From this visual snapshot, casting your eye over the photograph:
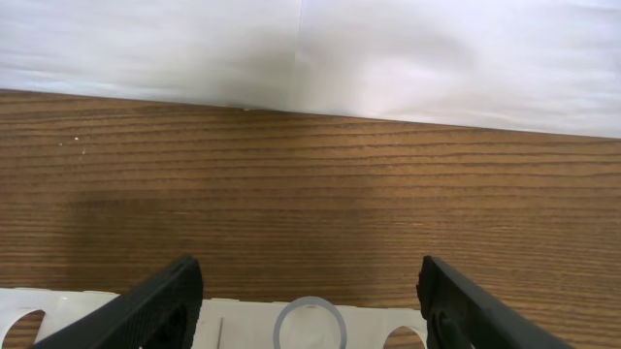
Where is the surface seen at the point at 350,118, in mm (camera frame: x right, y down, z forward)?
(33, -47, 254)

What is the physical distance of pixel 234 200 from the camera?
214 millimetres

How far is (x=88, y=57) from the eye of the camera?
0.209m

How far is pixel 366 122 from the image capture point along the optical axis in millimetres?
254

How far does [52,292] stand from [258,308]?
11.7 cm

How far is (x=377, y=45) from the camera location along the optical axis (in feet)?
0.646

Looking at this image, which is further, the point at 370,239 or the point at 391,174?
the point at 391,174

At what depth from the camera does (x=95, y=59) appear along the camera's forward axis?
21.0 cm

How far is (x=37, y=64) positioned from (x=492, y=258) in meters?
0.340

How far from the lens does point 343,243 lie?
21.1 cm

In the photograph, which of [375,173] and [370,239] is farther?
[375,173]

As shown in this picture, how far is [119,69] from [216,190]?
108 millimetres

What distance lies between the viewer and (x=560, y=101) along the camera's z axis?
239 mm

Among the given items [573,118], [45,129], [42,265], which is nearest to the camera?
[42,265]

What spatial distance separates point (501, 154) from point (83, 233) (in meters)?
0.307

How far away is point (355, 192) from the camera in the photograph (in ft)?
0.747

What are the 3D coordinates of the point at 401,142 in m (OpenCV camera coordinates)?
(0.073, -0.028, 0.250)

